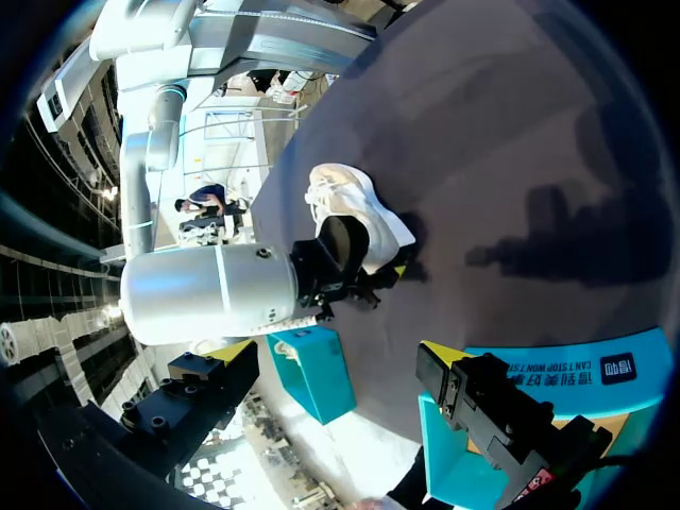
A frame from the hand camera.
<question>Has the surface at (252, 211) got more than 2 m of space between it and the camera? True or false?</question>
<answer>false</answer>
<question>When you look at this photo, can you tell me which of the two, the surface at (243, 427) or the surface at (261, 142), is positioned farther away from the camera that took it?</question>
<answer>the surface at (243, 427)</answer>
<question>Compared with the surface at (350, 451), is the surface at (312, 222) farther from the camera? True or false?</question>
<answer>false</answer>
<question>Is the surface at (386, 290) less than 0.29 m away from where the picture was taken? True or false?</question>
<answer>false</answer>
